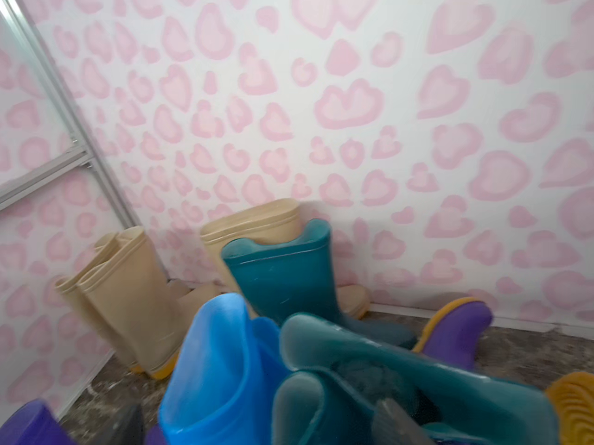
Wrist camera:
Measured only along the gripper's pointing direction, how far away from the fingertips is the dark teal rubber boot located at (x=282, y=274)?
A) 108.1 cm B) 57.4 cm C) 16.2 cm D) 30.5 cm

D

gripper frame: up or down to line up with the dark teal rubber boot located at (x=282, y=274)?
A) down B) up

A

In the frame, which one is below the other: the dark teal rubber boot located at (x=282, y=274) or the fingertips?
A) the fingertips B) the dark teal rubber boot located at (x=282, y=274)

A

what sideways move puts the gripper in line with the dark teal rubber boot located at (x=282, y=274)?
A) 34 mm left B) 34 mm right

B

